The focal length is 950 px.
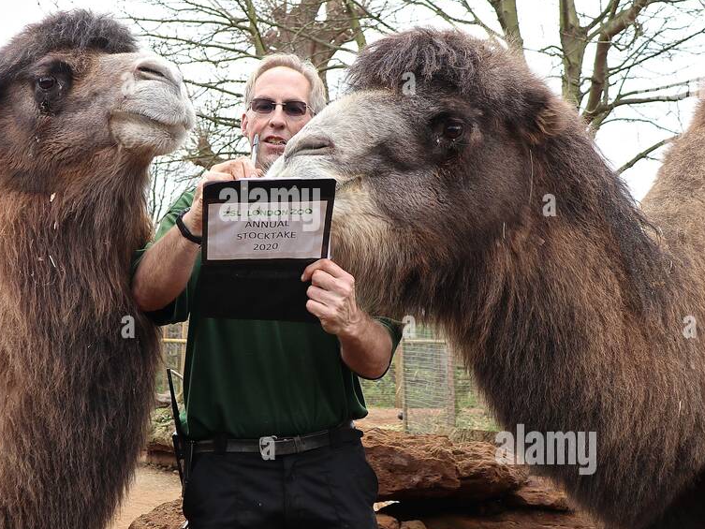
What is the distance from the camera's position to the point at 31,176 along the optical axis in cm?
337

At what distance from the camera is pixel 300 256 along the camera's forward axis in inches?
111

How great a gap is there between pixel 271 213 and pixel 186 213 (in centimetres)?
42

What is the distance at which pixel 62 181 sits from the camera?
3.34 metres

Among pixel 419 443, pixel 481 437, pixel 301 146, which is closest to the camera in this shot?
pixel 301 146

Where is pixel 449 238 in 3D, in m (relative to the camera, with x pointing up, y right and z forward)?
(0.09, 0.33, 3.26)

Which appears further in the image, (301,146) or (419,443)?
(419,443)

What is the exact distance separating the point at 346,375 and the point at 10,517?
127 cm

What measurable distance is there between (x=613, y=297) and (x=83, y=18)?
220cm

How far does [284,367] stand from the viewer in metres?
3.19

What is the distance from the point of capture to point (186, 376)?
3.32 m

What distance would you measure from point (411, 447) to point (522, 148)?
3438mm

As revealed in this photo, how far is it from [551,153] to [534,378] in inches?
31.9

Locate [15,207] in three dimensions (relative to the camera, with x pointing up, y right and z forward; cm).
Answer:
(21, -122, 337)

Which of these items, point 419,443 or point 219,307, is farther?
point 419,443

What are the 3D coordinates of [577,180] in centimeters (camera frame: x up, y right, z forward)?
(30, 80, 349)

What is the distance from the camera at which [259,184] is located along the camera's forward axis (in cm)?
267

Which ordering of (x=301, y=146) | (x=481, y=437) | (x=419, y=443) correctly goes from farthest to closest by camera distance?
(x=481, y=437), (x=419, y=443), (x=301, y=146)

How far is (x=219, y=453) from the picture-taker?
315 centimetres

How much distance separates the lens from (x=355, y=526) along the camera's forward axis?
122 inches

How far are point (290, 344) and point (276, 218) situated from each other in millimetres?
646

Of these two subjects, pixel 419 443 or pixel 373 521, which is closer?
pixel 373 521

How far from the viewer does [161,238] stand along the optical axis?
328cm
